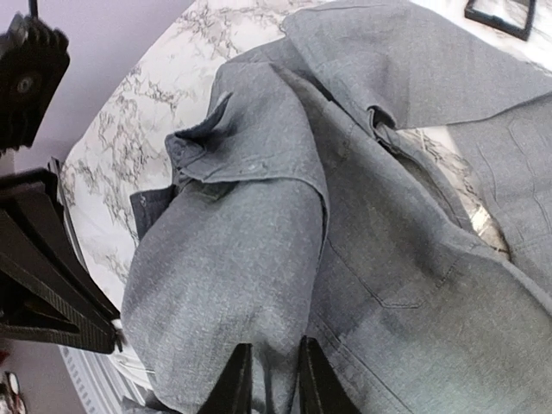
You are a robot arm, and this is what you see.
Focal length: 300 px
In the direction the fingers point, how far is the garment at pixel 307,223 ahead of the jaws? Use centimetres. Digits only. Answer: 4
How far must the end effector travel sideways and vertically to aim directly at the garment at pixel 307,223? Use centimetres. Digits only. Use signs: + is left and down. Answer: [-1, -3]
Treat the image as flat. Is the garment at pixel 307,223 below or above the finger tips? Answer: above
